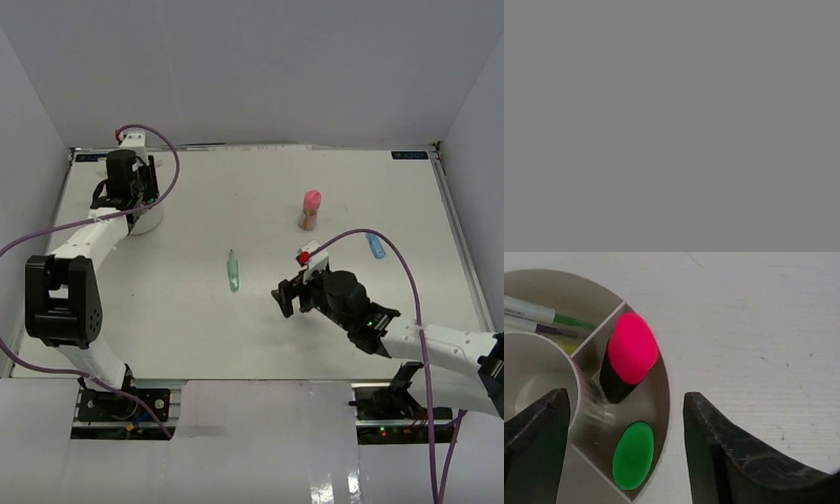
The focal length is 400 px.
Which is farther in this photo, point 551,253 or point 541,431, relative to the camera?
point 551,253

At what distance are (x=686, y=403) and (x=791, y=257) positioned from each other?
0.744 ft

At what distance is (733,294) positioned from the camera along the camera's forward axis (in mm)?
315

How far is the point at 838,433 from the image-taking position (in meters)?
0.303

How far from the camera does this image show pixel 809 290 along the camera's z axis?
1.049 ft

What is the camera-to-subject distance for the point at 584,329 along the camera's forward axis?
234 mm

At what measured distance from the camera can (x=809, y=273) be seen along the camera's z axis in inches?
12.69

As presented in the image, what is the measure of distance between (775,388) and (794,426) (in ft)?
0.099

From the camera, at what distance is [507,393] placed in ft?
0.724

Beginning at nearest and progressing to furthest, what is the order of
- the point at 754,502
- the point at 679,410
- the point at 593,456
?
the point at 754,502 → the point at 593,456 → the point at 679,410

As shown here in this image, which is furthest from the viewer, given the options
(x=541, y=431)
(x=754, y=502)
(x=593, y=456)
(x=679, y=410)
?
(x=679, y=410)

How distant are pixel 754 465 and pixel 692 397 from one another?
57 millimetres

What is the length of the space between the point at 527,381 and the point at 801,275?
0.742 ft

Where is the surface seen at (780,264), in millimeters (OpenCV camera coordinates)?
(87, -91, 322)

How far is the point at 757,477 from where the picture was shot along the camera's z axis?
0.234 ft

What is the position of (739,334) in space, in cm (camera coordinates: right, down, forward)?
(5.2, -3.3, 31.1)

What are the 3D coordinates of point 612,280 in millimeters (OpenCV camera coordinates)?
(-48, -77, 311)

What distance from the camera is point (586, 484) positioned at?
0.209 meters

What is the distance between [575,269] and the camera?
0.311 meters

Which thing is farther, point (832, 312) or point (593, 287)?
point (832, 312)

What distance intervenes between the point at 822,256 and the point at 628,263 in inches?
6.16

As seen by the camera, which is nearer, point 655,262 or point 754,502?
point 754,502
